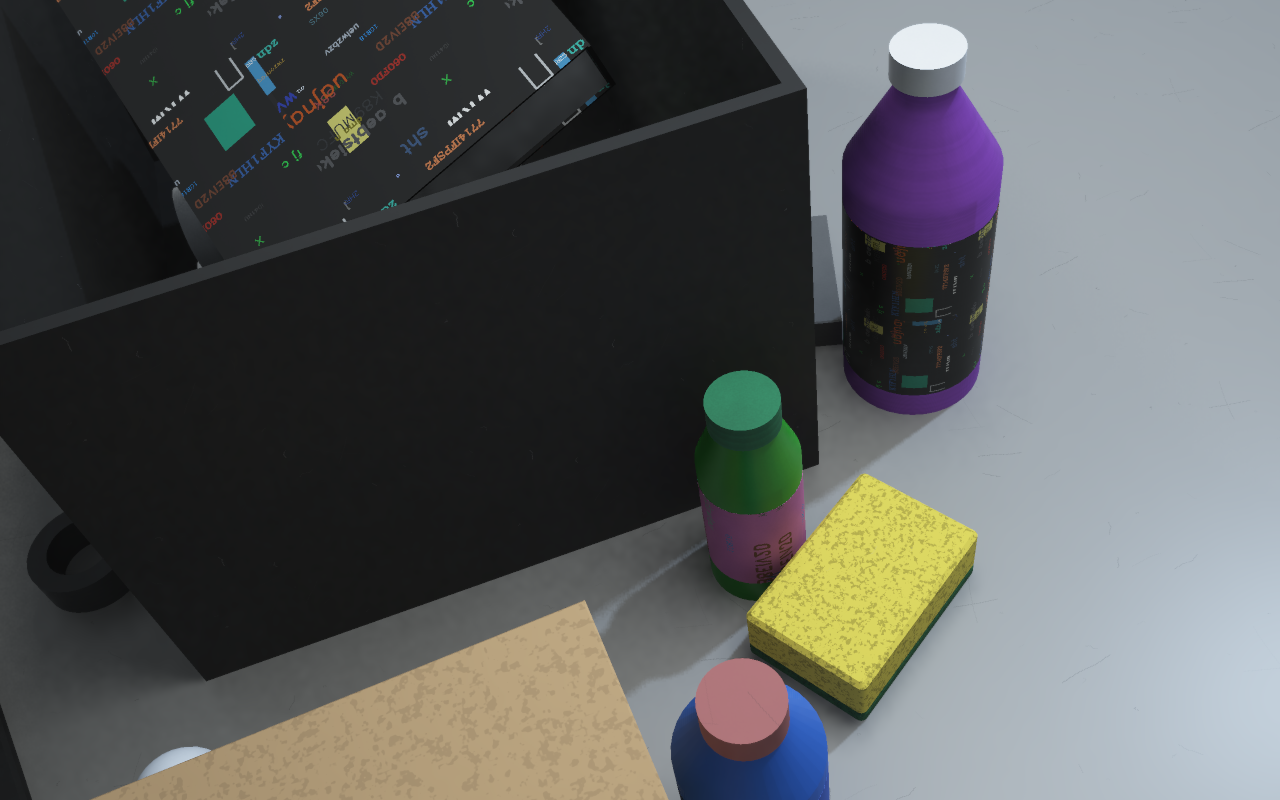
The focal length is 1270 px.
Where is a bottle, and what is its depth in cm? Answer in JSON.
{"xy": [918, 231], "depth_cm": 52.7}
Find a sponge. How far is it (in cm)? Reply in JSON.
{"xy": [861, 594], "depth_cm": 52.6}
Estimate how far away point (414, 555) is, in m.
0.56
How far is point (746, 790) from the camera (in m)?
0.41
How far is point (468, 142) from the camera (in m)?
0.48
